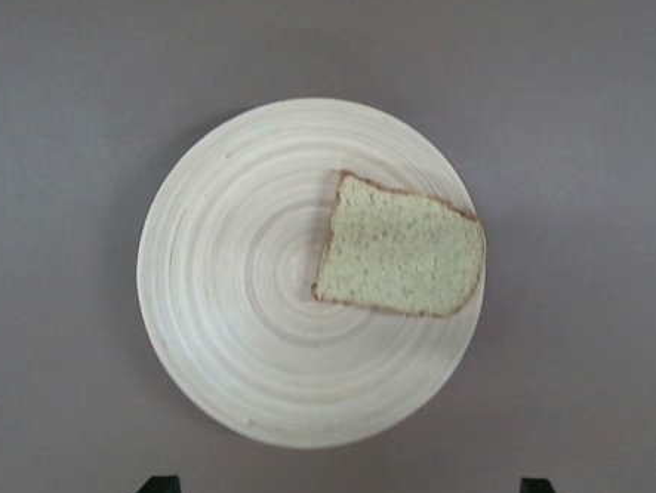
Depth reading at the spot at 89,354, in cm? Roughly is fine. Spell it out.

Fifty centimetres.

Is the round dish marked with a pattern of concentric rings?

Yes, it is

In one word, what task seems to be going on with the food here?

Serving

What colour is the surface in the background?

Grey

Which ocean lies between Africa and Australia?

The Indian Ocean lies between Africa and Australia.

